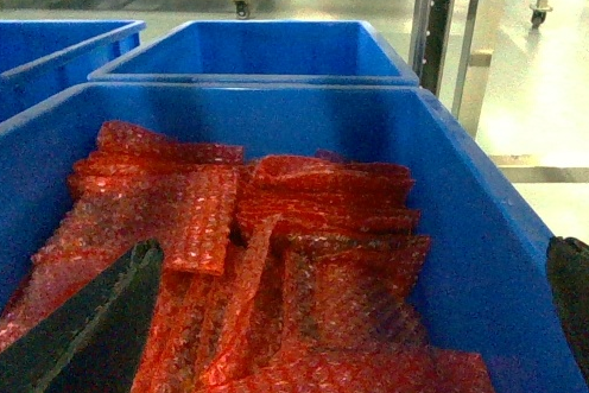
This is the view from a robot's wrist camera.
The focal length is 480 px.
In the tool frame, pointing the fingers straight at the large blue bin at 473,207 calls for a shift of 0.085 meters right and 0.097 meters down.
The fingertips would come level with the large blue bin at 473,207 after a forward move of 0.150 meters.
